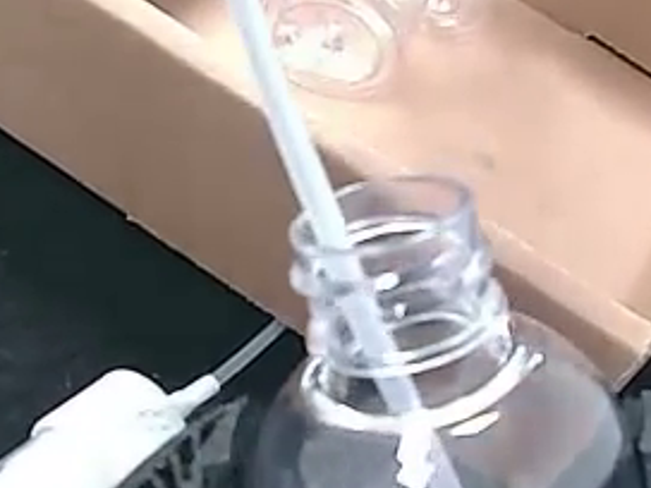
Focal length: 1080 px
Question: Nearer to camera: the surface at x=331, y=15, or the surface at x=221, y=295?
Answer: the surface at x=221, y=295

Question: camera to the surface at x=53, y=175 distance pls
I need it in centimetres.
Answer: 24.0 cm

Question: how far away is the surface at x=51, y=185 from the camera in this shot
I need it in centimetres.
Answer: 23.8 cm

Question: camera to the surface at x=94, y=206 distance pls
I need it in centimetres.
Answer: 23.7 cm

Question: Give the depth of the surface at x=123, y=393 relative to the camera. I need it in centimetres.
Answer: 19.7 cm

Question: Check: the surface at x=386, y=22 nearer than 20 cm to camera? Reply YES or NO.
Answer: NO

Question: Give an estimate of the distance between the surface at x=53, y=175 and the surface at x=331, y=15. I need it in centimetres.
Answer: 9.0 cm

